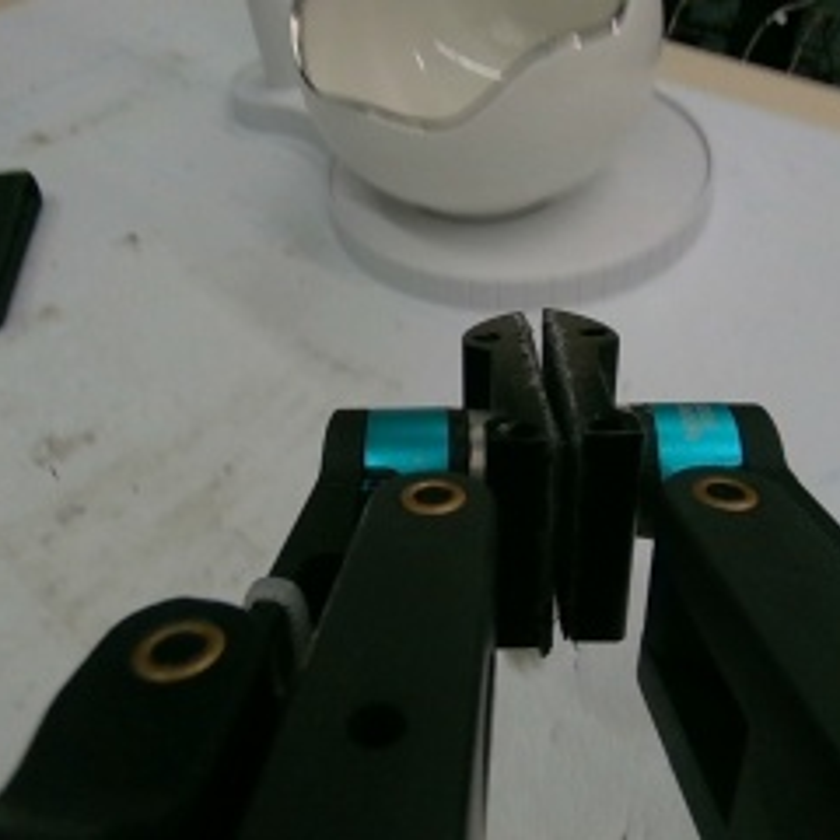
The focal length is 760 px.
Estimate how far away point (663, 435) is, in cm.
9.1
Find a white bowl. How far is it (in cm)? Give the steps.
Position in the image: (442, 134)
Edges: (309, 108), (642, 108)
Size in pixels = 642 - 309 = 333 px
Physical size: about 11.7 cm
Distance from the camera = focal length * physical size / size in pixels = 760 * 11.7 / 333 = 26.7 cm
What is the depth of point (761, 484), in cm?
7.7
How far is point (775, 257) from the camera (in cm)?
29.4
